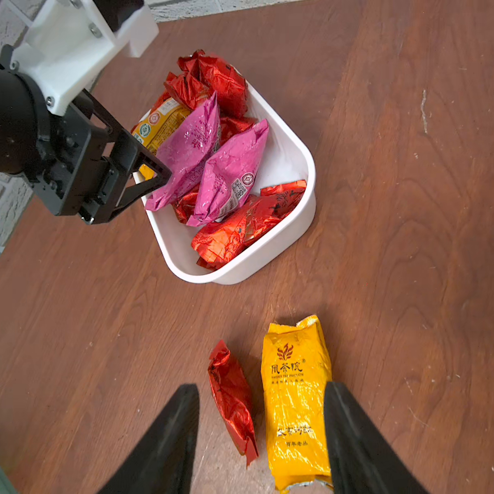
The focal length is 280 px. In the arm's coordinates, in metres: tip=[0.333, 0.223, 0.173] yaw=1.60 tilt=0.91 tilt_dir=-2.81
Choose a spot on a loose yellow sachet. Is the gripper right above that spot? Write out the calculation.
Loose yellow sachet: at (294, 397)
Spot straight below the gripper: (333, 381)
Error right in the image ≈ -0.026 m
Error up in the image ≈ -0.009 m
Image right, in the arm's axes = (cos(yaw), sin(yaw)) = (cos(1.60), sin(1.60)) = (-0.029, 1.000)
Image up, in the arm's axes = (-sin(yaw), cos(yaw)) = (-1.000, -0.029)
Move = error right · image right + error up · image up = -0.026 · (-0.029, 1.000) + (-0.009) · (-1.000, -0.029) = (0.010, -0.026) m
Target = tip + move = (0.333, 0.223) + (0.010, -0.026) = (0.343, 0.197) m
Distance to move = √(0.010² + (-0.026)²) = 0.028 m
Lined up (within 0.02 m)? 0.028 ≥ 0.02, so no
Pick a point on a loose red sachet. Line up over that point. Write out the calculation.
Loose red sachet: at (233, 402)
Spot straight below the gripper: (333, 381)
Error right in the image ≈ -0.070 m
Error up in the image ≈ -0.014 m
Image right, in the arm's axes = (cos(yaw), sin(yaw)) = (cos(1.60), sin(1.60)) = (-0.029, 1.000)
Image up, in the arm's axes = (-sin(yaw), cos(yaw)) = (-1.000, -0.029)
Move = error right · image right + error up · image up = -0.070 · (-0.029, 1.000) + (-0.014) · (-1.000, -0.029) = (0.016, -0.070) m
Target = tip + move = (0.333, 0.223) + (0.016, -0.070) = (0.349, 0.153) m
Distance to move = √(0.016² + (-0.070)²) = 0.072 m
Lined up before the move (within 0.02 m)? 0.072 ≥ 0.02, so no
